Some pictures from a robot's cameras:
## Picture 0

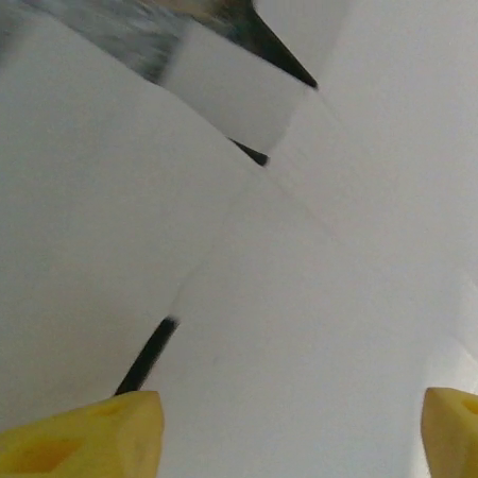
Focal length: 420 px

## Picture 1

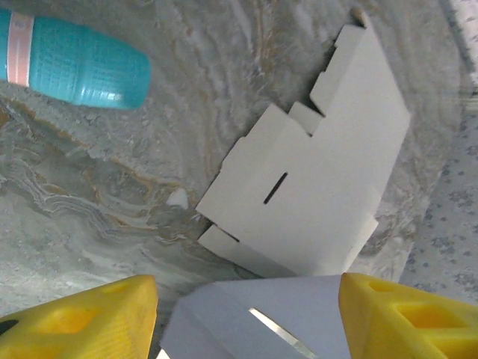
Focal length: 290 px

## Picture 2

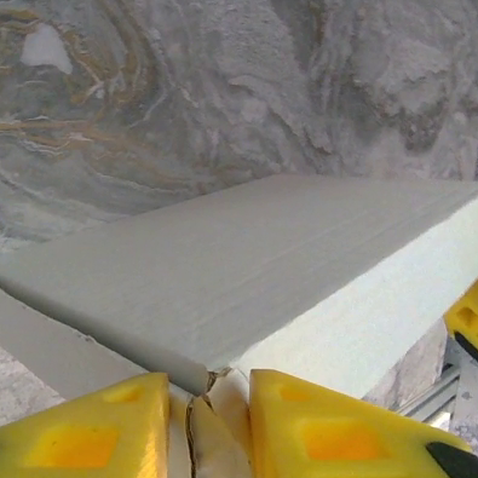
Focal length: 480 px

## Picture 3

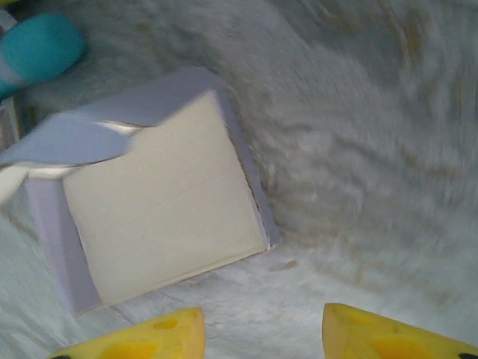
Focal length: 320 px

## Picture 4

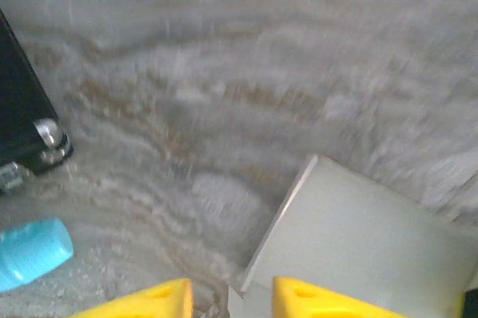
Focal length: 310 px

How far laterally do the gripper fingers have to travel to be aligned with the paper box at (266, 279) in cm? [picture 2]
1.8 to the right
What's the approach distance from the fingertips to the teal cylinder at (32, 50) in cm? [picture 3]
21.7
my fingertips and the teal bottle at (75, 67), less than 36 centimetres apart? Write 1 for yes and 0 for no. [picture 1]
1
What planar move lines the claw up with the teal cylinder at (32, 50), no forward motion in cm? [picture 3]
18.5 to the left, 7.1 up
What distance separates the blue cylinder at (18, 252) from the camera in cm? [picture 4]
22.9
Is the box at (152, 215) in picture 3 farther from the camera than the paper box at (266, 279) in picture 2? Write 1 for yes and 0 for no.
1
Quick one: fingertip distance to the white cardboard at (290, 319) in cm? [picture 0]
7.4
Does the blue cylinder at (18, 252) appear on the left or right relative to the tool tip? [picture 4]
left
